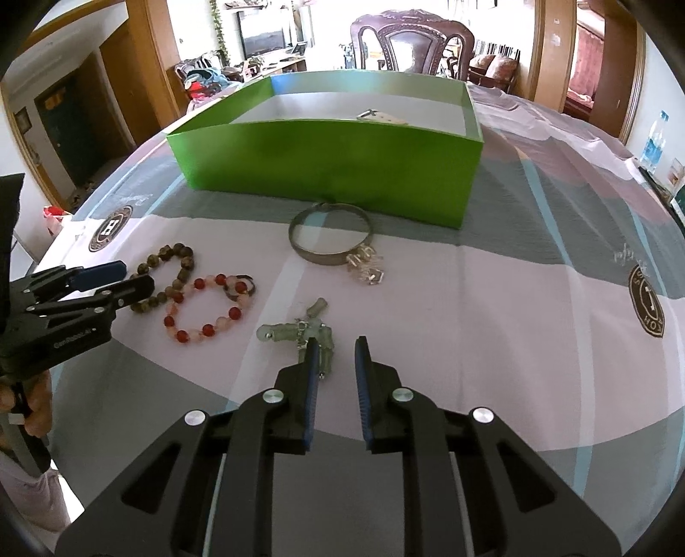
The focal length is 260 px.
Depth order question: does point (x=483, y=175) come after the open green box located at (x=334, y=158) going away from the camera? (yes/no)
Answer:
yes
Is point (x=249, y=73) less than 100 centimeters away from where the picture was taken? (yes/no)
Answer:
no
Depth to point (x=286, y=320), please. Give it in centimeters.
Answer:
roughly 15.0 centimeters
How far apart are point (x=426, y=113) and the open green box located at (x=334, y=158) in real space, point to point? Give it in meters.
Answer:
roughly 0.197 meters
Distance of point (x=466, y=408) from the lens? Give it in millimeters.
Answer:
roughly 110 millimeters
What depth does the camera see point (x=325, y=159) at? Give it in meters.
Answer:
roughly 0.169 meters
